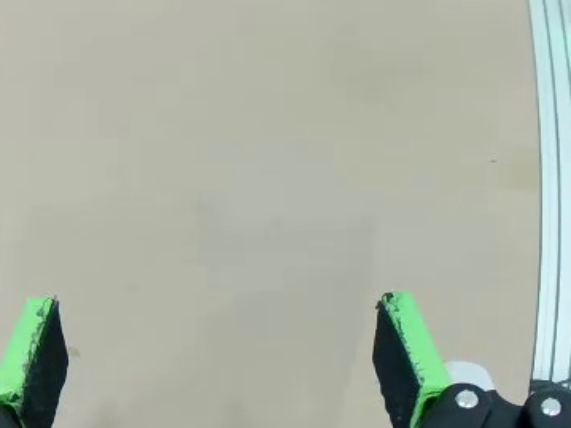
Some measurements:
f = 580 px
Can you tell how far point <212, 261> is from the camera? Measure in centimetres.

It's about 48.6 cm away.

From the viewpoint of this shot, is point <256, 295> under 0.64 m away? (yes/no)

Yes

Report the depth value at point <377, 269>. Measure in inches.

It's 20.0 in away.

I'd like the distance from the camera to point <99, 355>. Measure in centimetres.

It's about 45.0 cm away.

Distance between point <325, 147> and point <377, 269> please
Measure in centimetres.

12.2 cm

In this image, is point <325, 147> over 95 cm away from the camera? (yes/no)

No

